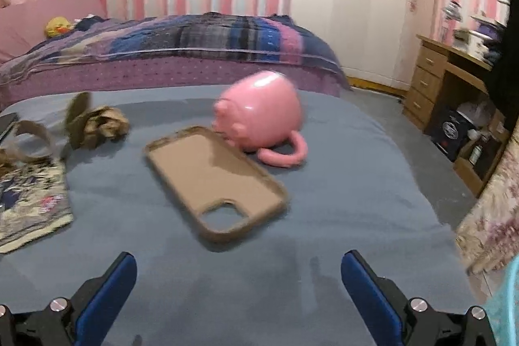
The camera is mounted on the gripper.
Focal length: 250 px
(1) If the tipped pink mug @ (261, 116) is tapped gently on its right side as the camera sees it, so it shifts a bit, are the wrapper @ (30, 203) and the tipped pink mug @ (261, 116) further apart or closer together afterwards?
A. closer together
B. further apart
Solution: A
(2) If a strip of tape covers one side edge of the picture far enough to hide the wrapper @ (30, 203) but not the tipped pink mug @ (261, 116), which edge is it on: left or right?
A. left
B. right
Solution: A
